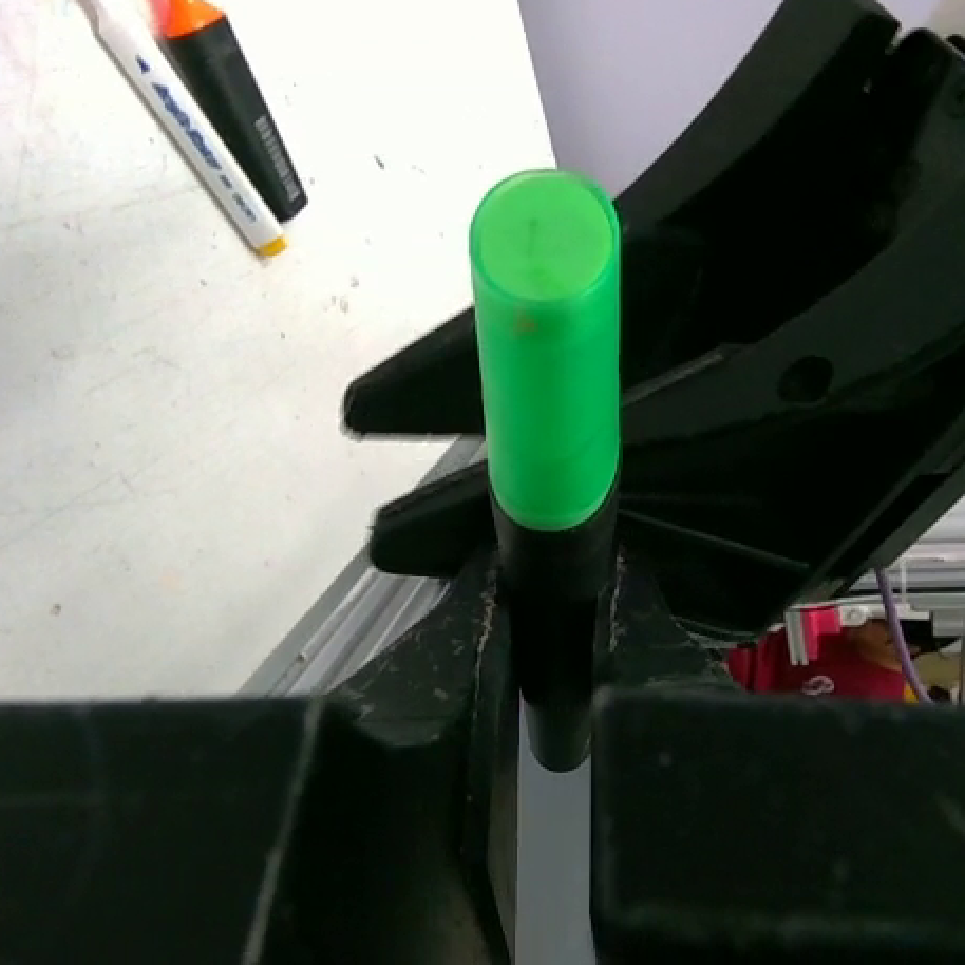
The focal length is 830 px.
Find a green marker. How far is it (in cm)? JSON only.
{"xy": [545, 226], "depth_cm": 7.8}
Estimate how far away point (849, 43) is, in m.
0.14
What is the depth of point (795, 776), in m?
0.03
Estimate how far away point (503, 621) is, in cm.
10.2
